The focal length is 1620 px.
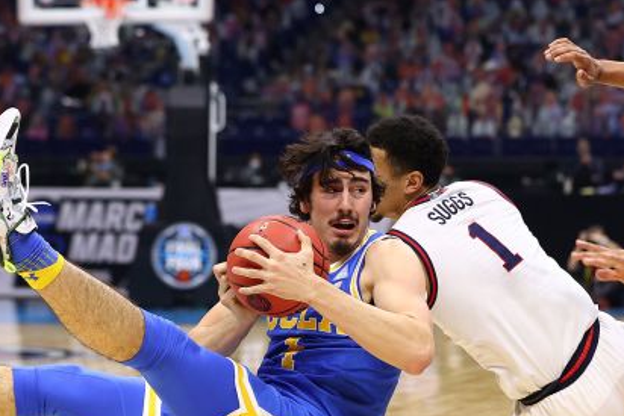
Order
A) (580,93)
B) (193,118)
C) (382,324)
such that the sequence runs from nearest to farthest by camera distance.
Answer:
(382,324) < (193,118) < (580,93)

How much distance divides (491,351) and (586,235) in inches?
404

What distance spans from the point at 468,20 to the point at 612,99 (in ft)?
10.7

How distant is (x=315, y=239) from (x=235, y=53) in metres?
18.1

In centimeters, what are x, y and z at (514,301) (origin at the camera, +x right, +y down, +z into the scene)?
(64, 30, 512)

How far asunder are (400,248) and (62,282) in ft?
3.34

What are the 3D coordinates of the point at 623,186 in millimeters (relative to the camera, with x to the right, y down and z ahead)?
(3169, -217, 16391)

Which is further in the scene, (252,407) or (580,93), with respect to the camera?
(580,93)

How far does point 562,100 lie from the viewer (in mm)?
19214

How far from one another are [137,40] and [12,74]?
1838mm

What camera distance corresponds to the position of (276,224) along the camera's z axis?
4.55 meters

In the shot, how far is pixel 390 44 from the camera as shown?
21686mm

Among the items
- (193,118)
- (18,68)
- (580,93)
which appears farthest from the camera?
(18,68)

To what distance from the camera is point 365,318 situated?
4.32m

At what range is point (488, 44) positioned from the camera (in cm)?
2108

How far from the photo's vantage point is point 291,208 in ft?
16.8

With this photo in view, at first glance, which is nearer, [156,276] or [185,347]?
[185,347]

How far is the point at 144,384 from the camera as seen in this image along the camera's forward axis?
15.6ft

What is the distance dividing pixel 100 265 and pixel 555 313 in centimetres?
1202

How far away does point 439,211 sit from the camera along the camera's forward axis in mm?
5075

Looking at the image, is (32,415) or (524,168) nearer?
(32,415)

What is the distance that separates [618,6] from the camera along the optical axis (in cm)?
2113

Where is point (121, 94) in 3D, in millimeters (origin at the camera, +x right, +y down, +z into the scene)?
(-2481, -1483, 21348)
